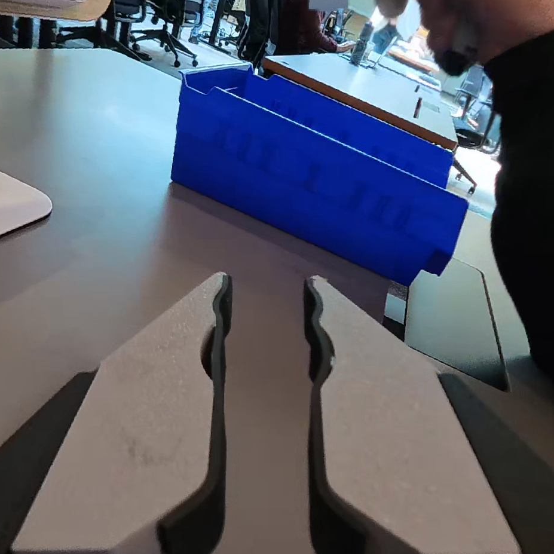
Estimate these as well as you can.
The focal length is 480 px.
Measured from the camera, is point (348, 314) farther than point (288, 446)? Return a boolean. False
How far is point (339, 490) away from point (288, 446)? Around 19.6 cm.
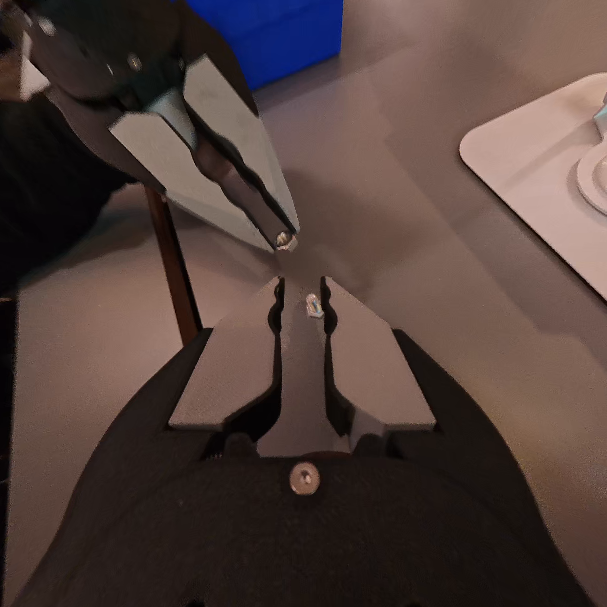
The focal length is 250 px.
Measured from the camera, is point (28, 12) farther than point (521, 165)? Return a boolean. False
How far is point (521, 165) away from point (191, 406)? Around 29.5 cm.
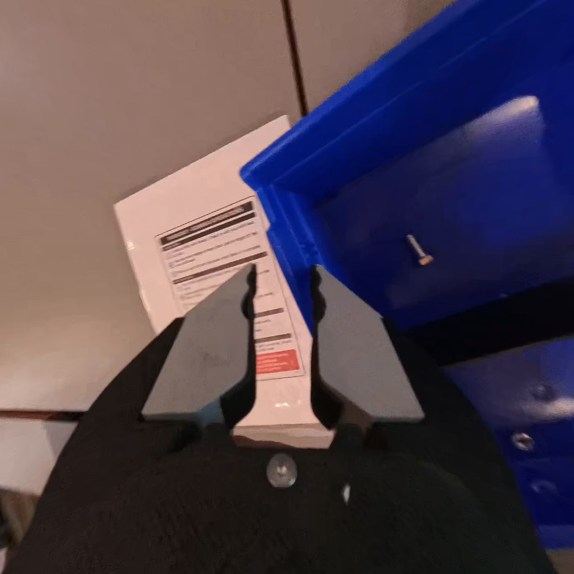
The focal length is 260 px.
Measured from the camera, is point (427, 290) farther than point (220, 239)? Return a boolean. False
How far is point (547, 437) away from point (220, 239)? Around 31.3 cm.
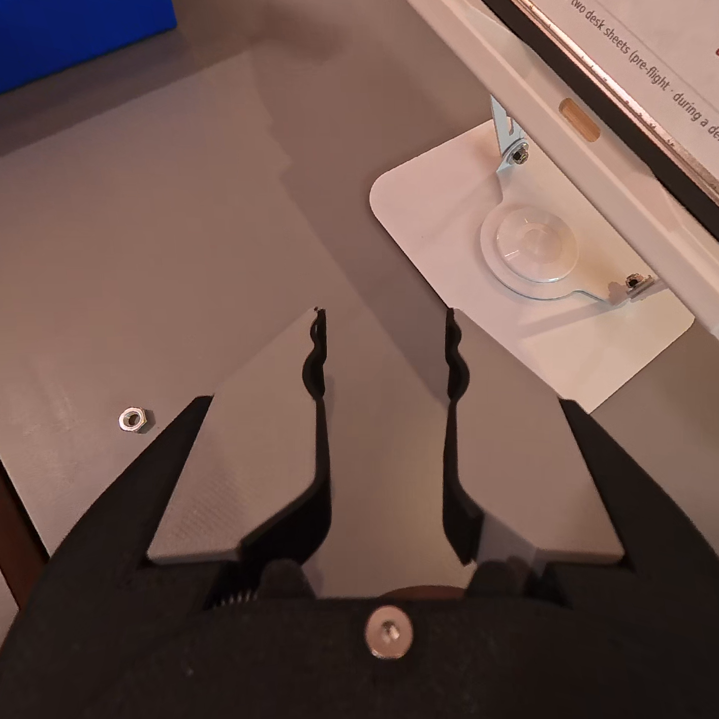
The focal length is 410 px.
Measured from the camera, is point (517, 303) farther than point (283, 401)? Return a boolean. True
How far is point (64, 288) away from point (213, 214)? Around 10.4 cm.
